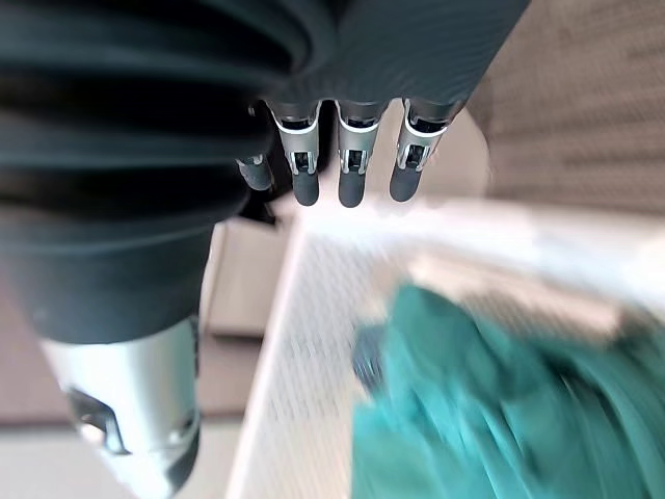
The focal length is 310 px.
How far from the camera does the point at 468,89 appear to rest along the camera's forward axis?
0.226ft

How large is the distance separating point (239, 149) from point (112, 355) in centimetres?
4.9

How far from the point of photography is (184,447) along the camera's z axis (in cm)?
8.9

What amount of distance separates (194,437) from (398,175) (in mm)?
137

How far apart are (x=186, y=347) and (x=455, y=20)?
84mm

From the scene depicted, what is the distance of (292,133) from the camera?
13.0cm

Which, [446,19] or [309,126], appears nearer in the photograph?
[446,19]

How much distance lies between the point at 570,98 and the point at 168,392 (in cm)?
64.7

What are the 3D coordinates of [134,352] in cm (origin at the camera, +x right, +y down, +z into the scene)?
(-3.9, 1.9, 6.5)

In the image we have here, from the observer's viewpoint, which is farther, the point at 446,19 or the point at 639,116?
the point at 639,116

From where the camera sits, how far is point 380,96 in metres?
0.068

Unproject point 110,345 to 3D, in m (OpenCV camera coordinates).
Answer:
(-0.043, 0.017, 0.063)

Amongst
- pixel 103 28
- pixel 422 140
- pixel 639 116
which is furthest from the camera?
pixel 639 116

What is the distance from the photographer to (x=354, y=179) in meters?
0.163

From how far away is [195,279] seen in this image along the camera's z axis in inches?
2.76

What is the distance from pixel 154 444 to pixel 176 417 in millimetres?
10

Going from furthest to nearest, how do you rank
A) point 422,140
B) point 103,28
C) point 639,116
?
point 639,116 → point 422,140 → point 103,28

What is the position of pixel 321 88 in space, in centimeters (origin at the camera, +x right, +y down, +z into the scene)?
(-0.1, -3.7, 6.7)

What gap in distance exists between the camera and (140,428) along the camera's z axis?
76mm

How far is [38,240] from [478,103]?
0.731 meters

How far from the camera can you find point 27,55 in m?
0.036

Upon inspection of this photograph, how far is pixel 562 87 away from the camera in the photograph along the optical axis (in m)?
0.492

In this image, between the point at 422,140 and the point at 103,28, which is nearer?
the point at 103,28
